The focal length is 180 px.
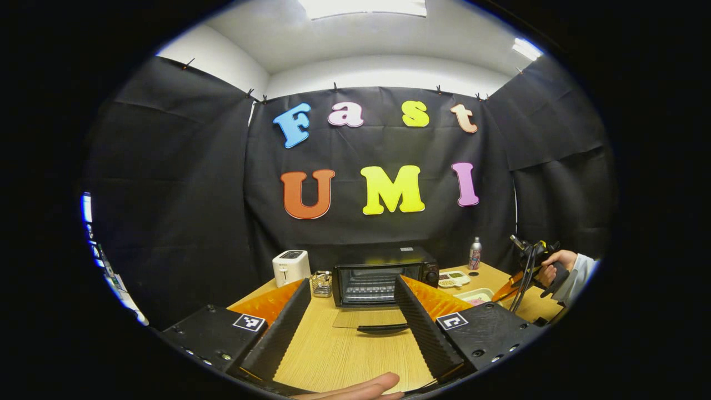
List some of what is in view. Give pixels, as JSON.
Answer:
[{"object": "black electric oven", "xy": [383, 276]}]

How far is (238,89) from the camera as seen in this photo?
75.4 centimetres

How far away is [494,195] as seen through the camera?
32.10 inches

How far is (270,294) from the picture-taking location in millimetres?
101

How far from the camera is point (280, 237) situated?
2.923 ft

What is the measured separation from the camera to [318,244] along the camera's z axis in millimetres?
886

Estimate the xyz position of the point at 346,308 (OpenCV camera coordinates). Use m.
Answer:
(-0.023, 0.387, 0.483)

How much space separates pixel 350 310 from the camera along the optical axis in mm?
469

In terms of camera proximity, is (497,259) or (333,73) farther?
(333,73)

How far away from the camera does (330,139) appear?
0.955m

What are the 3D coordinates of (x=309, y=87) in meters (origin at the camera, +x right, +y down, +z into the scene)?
(-0.373, -1.110, 1.162)

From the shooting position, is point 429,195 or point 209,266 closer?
point 209,266

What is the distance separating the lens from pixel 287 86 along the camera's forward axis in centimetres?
118.2

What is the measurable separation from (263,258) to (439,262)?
0.984 metres

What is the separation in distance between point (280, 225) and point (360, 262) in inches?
22.27

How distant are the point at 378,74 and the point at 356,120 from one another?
721mm

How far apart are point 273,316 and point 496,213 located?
114.8cm

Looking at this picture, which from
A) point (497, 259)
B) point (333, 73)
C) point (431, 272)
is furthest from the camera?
point (333, 73)
